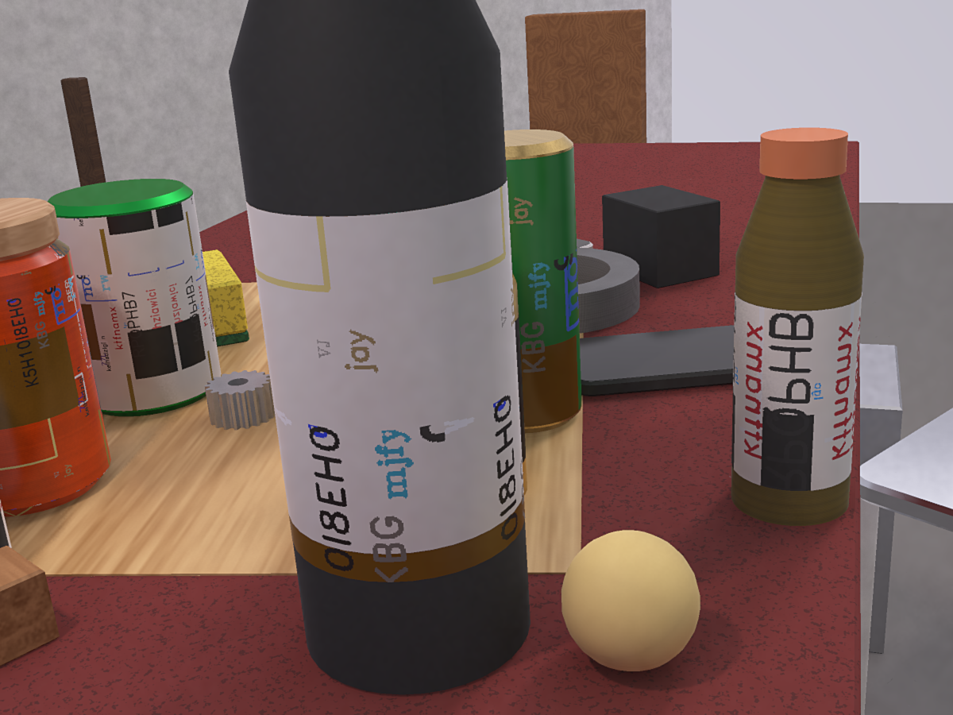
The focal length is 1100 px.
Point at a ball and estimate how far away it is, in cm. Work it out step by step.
Position in the image: (630, 600)
Opposite edges: (630, 530), (630, 670)
Size in pixels = 670 - 530 = 140 px
True size: about 4.2 cm
Depth = focal length * true size / size in pixels = 1100 * 4.2 / 140 = 33.0 cm
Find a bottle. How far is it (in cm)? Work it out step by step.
Position in the image: (796, 334)
Opposite edges: (793, 525), (802, 128)
Size in pixels = sqrt((802 - 793)^2 + (525 - 128)^2) = 397 px
True size: about 14.9 cm
Depth = focal length * true size / size in pixels = 1100 * 14.9 / 397 = 41.3 cm
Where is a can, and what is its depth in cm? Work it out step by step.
Position in the image: (140, 292)
Opposite edges: (116, 181), (173, 409)
Size in pixels = sqrt((173 - 116)^2 + (409 - 181)^2) = 235 px
True size: about 12.2 cm
Depth = focal length * true size / size in pixels = 1100 * 12.2 / 235 = 57.1 cm
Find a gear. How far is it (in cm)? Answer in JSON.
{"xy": [240, 400], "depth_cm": 53.6}
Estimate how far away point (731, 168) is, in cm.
107.6
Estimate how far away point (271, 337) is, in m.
0.317
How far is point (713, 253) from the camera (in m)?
0.729
